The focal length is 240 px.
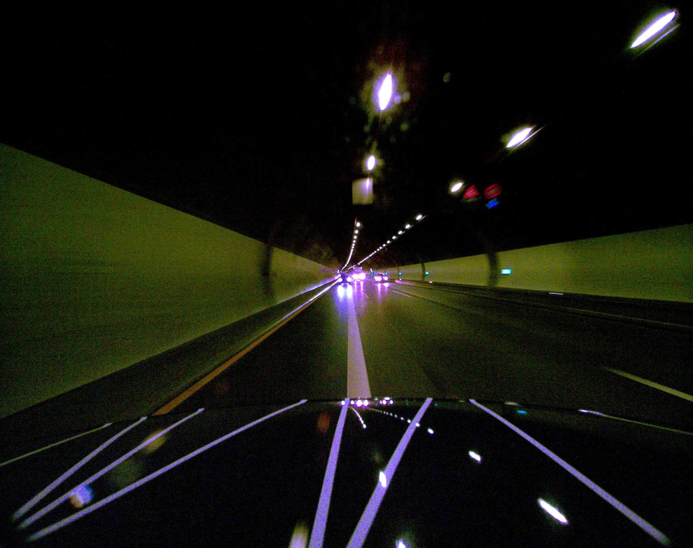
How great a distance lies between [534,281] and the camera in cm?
1681

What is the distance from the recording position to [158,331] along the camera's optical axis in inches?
191

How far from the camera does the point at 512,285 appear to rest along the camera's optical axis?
18.9 m

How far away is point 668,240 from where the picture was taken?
9.68 metres

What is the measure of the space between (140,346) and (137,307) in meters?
0.72

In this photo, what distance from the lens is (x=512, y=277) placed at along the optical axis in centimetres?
1915

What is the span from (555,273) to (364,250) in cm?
5785

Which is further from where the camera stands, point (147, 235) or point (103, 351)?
point (147, 235)

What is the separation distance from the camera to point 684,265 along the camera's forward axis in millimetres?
9330

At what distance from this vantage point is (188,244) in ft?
19.5

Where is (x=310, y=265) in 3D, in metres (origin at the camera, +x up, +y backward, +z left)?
(1.13, -24.59, 3.79)

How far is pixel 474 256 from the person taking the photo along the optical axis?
2453 cm

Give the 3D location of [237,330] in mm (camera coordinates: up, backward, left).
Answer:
(-1584, -7212, 3271)

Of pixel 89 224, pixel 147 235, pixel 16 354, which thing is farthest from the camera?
pixel 147 235

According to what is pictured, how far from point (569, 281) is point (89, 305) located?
19.7m

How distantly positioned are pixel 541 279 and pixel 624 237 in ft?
17.6

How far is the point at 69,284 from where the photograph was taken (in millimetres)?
3458

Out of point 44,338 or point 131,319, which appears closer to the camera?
point 44,338

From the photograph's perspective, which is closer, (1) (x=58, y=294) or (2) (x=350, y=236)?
(1) (x=58, y=294)

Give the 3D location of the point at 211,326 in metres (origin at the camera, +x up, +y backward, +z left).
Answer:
(-1.32, -6.56, 3.67)

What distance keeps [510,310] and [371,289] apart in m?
14.5

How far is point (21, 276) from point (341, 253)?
50.1 meters

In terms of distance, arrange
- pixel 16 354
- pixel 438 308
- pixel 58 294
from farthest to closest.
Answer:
1. pixel 438 308
2. pixel 58 294
3. pixel 16 354
